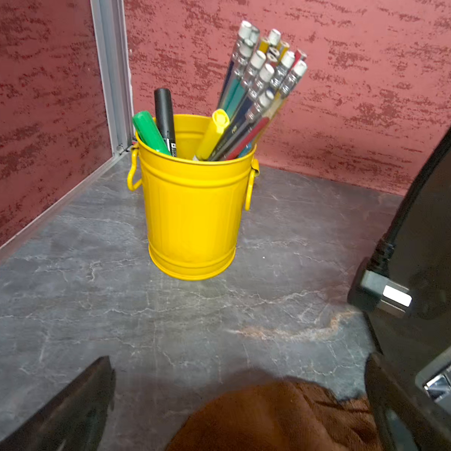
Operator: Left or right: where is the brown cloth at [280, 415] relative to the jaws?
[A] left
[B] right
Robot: B
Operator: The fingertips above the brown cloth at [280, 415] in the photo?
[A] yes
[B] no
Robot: A
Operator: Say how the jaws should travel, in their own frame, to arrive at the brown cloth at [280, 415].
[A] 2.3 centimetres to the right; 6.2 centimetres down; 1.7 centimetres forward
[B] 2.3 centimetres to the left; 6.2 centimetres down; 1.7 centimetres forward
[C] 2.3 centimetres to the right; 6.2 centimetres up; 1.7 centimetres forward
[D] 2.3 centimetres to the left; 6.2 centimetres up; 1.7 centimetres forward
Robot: A
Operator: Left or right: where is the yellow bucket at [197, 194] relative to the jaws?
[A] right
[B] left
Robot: B
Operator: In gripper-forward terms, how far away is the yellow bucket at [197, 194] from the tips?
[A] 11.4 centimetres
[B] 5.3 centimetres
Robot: A
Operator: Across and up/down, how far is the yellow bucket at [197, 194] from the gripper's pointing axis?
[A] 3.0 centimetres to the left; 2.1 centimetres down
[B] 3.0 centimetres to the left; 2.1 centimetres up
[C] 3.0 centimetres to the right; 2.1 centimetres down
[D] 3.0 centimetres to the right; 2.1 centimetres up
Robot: B
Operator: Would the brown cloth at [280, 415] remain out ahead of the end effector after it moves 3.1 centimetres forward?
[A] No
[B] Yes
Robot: A
